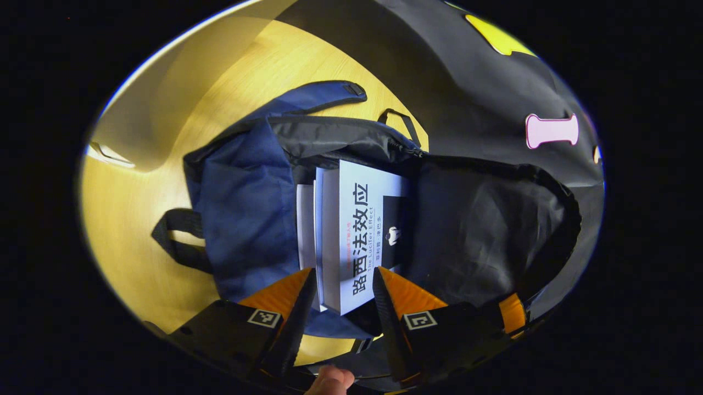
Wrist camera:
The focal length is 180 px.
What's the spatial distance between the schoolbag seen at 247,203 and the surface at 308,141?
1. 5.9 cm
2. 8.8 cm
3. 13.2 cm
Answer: 2
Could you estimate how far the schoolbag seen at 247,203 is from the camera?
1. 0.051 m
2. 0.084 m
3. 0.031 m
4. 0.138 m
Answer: 4
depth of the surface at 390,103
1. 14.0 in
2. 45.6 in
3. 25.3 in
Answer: 1
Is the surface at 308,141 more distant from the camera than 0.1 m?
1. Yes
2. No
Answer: 1
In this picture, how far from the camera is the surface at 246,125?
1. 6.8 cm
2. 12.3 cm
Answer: 2
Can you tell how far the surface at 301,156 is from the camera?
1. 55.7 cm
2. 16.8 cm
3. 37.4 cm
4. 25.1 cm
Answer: 2
